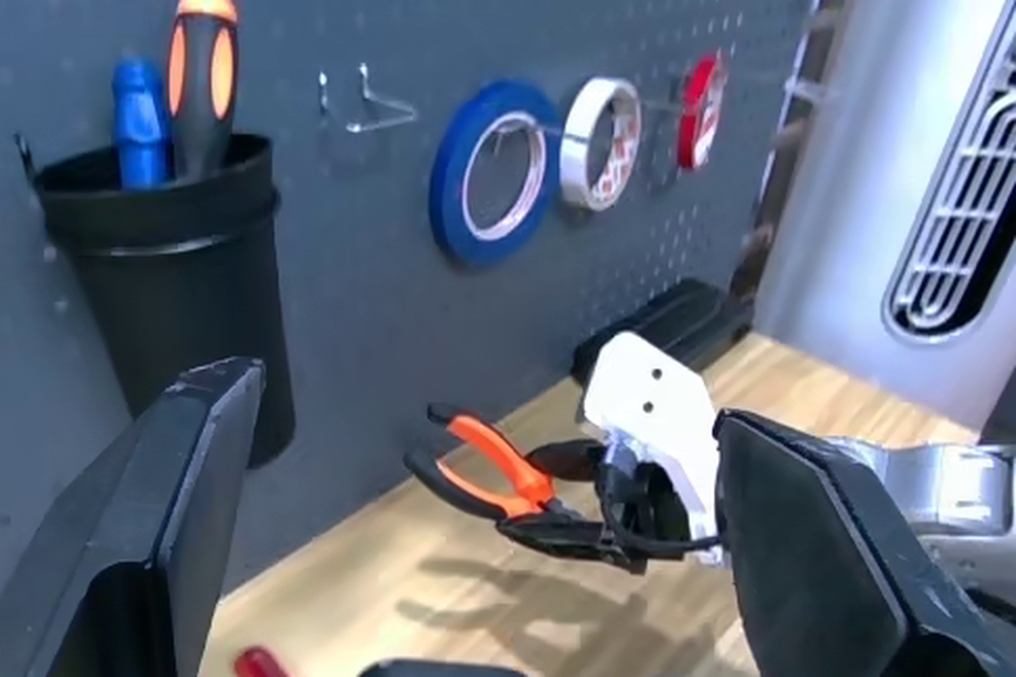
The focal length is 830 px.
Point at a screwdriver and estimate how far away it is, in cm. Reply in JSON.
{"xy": [202, 63], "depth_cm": 29.8}
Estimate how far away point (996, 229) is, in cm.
96.8
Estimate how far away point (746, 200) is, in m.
0.838
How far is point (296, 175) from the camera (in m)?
0.416
